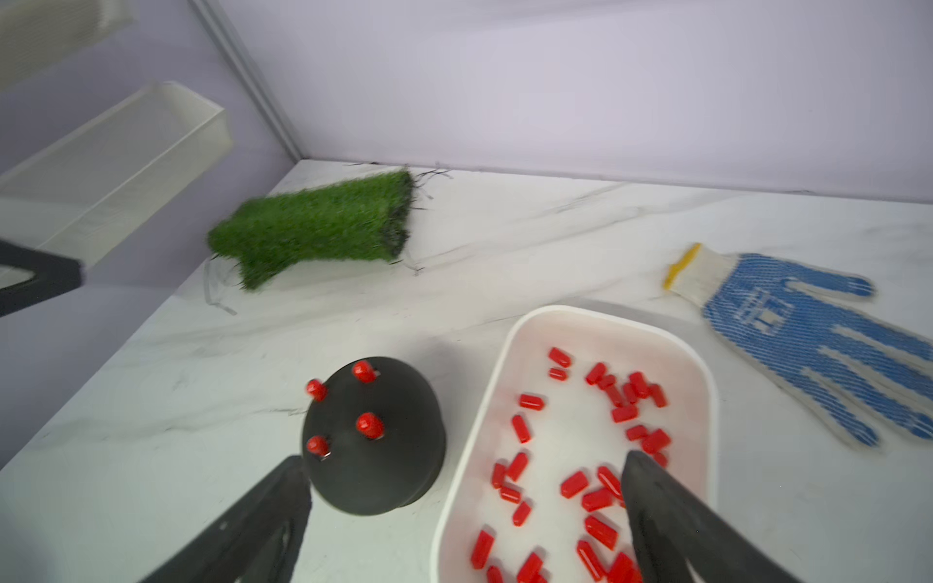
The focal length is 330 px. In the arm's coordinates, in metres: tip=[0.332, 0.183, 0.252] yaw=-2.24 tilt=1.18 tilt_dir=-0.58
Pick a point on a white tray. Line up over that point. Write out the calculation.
White tray: at (474, 434)
Going straight down, the gripper lands at: (524, 543)
Error right in the image ≈ -0.028 m
Error up in the image ≈ 0.062 m
Image right, in the arm's axes = (cos(yaw), sin(yaw)) = (cos(-2.24), sin(-2.24)) = (-0.620, -0.784)
Image up, in the arm's axes = (-sin(yaw), cos(yaw)) = (0.784, -0.620)
Move = error right × image right + error up × image up = -0.028 × (-0.620, -0.784) + 0.062 × (0.784, -0.620) = (0.066, -0.016) m
New position = tip + move = (0.332, 0.183) + (0.066, -0.016) = (0.398, 0.167) m
Length of the move = √(0.066² + (-0.016)²) = 0.068 m
Already lined up (within 0.02 m)? 0.068 ≥ 0.02, so no
